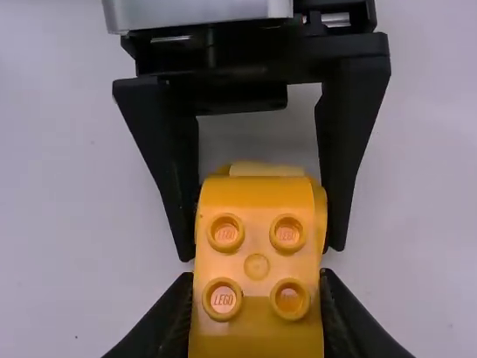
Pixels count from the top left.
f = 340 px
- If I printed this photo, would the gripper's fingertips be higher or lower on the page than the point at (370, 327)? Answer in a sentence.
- In the photo, the gripper's fingertips appear higher than the point at (370, 327).
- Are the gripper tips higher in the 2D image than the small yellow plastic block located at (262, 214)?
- No.
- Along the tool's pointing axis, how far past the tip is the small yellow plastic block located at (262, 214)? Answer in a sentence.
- The approach-axis offset between the TCP and the small yellow plastic block located at (262, 214) is 0.3 in.
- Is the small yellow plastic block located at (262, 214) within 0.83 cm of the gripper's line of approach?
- No
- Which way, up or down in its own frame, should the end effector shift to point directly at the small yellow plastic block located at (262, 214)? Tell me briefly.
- It's up.
